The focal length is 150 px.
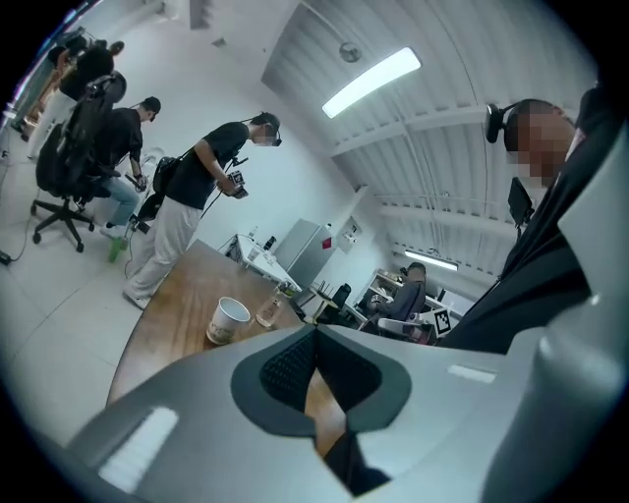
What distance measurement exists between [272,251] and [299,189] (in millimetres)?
1066

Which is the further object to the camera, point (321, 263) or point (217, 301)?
point (321, 263)

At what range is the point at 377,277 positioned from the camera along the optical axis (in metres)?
3.732

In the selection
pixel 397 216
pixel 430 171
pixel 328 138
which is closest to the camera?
pixel 430 171

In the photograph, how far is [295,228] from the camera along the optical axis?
219.9 centimetres

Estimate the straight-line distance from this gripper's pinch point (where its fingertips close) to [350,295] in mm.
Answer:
3424

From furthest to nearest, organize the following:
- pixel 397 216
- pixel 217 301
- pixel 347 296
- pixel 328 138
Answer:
pixel 347 296 → pixel 397 216 → pixel 328 138 → pixel 217 301

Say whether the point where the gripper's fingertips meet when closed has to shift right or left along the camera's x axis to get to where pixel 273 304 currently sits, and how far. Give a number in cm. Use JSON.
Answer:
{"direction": "left", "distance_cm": 14.0}

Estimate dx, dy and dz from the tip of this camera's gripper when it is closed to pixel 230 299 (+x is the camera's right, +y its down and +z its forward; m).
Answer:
(-0.202, 0.060, 0.199)

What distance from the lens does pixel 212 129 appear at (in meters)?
1.368

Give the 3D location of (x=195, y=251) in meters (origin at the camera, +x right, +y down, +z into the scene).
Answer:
(-0.534, 0.007, 0.561)

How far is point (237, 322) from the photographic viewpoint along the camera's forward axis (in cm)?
26.2

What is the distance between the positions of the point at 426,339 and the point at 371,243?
10.496ft

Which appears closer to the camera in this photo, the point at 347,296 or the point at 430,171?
the point at 430,171

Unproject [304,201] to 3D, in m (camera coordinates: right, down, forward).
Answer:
(-0.161, -0.780, 2.311)

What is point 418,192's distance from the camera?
2.007 m

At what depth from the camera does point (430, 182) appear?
1.681 m

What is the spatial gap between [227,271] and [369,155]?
8.208 ft

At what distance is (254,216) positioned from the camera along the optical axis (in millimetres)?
1982

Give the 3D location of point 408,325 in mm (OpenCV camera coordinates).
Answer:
(211, 169, 279)

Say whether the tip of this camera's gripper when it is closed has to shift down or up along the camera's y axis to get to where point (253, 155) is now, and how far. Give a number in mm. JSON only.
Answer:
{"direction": "up", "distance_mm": 1353}

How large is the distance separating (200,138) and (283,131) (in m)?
1.168

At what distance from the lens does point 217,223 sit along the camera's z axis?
175.3 cm

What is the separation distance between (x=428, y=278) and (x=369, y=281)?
5.062ft

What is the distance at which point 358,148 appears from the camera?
6.773ft

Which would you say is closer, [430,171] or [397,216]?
[430,171]

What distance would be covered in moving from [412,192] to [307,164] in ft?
5.827
